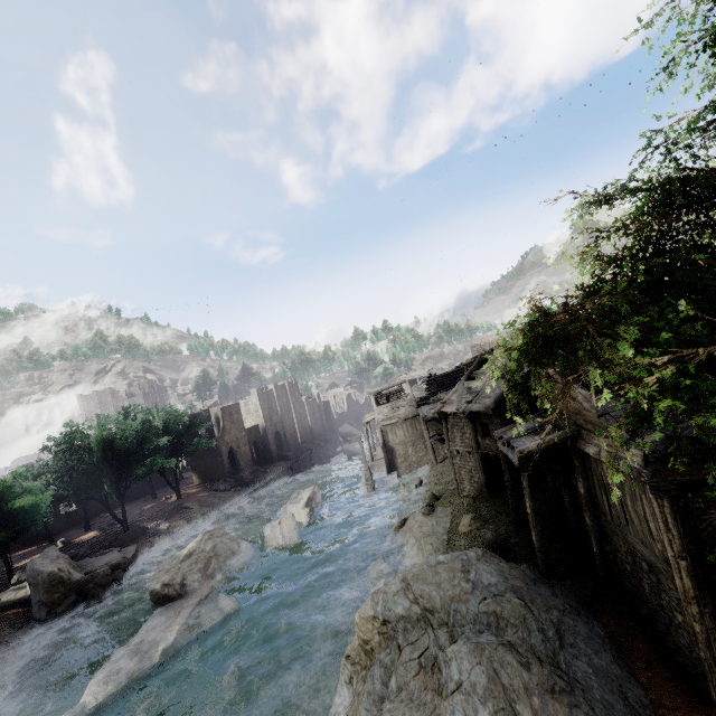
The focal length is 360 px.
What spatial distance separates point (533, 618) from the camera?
10.8 meters

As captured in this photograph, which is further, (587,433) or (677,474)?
(587,433)

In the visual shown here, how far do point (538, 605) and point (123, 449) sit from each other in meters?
37.1

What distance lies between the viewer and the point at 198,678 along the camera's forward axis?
55.4ft

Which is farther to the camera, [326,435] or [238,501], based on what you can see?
[326,435]

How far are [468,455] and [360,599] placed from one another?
11.0 m

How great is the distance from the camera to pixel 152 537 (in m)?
34.7

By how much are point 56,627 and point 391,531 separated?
21885mm

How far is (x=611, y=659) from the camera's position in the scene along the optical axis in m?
9.82

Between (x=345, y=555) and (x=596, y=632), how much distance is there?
1719cm

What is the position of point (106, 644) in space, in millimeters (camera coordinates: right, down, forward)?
(-14546, 16620, 20734)

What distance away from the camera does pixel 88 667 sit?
19047 mm

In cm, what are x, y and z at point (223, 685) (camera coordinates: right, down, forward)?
(-603, 1464, 1602)

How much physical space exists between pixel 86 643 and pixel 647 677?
27419mm

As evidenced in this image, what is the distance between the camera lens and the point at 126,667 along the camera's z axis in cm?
1700

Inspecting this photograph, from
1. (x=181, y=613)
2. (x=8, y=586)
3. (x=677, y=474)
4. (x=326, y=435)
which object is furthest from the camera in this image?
(x=326, y=435)

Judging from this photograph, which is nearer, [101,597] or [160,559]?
[101,597]

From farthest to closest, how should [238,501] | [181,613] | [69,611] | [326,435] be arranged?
[326,435] → [238,501] → [69,611] → [181,613]

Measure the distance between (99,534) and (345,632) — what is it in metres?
32.6

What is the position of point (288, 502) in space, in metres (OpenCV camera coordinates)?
(-7.20, 14.92, 36.88)

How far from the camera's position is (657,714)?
841 centimetres

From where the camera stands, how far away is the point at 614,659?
32.3ft

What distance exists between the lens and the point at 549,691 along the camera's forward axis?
8.35 metres
